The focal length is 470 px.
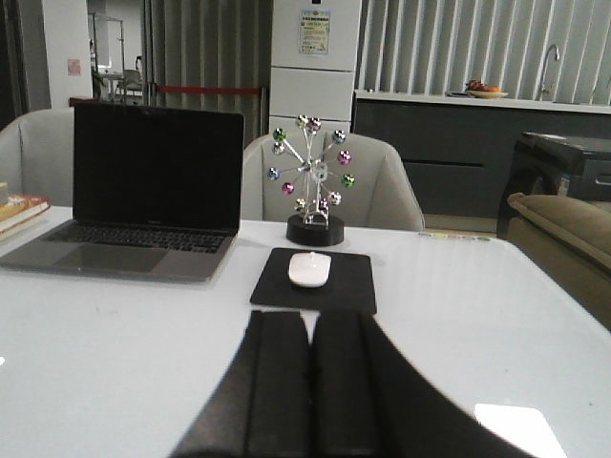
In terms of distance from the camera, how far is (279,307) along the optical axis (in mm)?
587

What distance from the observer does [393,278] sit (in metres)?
0.70

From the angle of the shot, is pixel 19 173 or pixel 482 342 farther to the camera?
pixel 19 173

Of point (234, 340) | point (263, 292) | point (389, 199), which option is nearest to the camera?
point (234, 340)

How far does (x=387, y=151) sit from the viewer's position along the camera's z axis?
1.03m

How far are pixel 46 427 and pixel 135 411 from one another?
6.8cm

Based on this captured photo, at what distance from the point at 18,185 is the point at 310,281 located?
912mm

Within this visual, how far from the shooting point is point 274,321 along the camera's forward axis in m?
0.11

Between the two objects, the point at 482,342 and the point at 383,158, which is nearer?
the point at 482,342

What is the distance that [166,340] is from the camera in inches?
20.19

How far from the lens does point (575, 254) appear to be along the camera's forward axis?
1178 millimetres

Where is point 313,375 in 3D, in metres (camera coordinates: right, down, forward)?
(0.002, 0.033, 0.098)

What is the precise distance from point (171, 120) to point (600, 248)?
98.7 cm

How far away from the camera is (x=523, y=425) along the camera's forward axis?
41.7 centimetres

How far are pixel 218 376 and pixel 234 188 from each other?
16.73 inches

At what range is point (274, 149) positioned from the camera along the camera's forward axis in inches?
32.88

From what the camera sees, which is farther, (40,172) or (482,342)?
(40,172)

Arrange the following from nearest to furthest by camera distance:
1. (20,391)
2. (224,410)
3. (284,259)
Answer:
(224,410) → (20,391) → (284,259)

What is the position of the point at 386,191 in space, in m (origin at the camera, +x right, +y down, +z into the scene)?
(0.178, -0.057, 0.997)

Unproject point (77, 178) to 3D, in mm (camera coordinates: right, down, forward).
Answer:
(-396, -69, 836)

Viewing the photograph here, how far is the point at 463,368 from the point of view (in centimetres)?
49.2

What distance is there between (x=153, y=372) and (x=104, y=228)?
415 mm

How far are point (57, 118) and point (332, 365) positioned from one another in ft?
4.30
